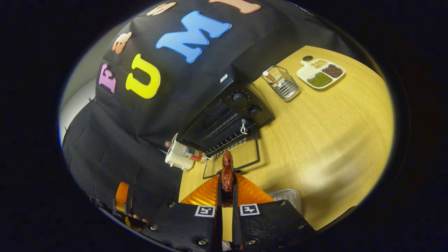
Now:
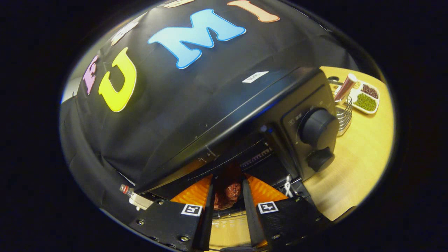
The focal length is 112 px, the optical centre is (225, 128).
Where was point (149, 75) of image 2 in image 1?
[168, 70]
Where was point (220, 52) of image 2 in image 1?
[215, 46]
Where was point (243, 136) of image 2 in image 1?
[214, 103]
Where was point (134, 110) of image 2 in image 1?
[161, 94]
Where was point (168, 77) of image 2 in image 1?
[182, 69]
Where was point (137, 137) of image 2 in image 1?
[167, 112]
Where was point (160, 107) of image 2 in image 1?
[181, 89]
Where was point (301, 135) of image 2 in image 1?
[232, 101]
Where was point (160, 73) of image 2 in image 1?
[176, 68]
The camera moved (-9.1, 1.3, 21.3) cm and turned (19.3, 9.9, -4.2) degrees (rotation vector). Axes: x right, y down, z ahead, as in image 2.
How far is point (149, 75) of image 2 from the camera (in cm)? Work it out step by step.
Same point in image 1: (168, 70)
Lens distortion: too large to triangulate
Depth ≈ 32.2 cm
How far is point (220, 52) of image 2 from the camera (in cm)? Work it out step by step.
Same point in image 1: (215, 46)
Lens distortion: too large to triangulate
Depth ≈ 31.7 cm
